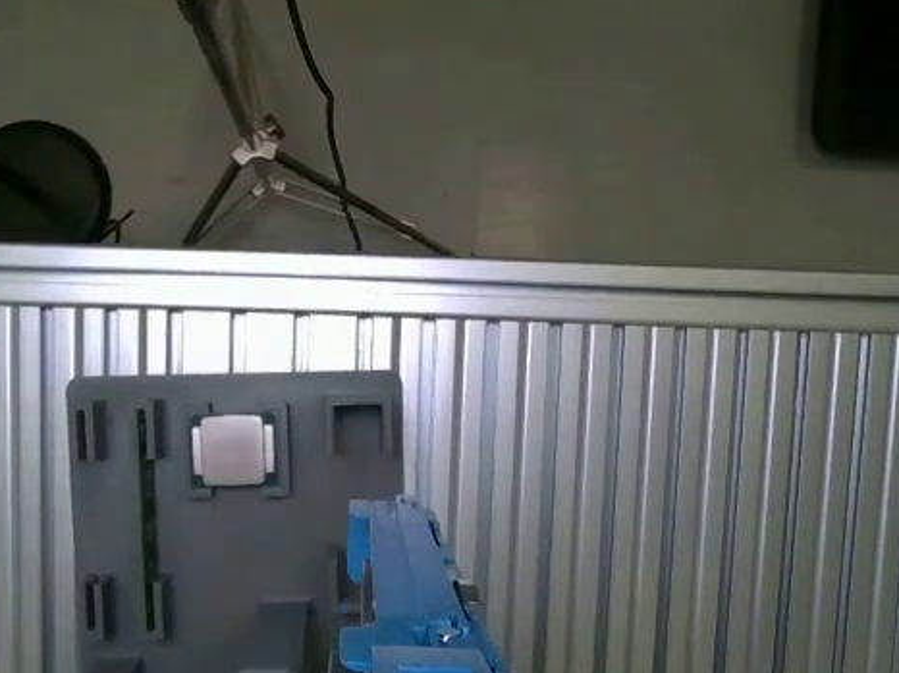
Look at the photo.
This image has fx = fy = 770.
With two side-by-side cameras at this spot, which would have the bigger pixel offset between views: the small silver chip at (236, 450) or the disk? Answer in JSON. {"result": "the disk"}
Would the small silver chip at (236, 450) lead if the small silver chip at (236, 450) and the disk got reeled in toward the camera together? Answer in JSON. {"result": "no"}
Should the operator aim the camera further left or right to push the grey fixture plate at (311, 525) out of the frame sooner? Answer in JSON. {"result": "right"}
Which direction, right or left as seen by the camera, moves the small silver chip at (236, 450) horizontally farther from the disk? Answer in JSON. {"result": "left"}
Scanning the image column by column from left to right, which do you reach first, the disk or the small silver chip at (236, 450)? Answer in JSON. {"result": "the small silver chip"}
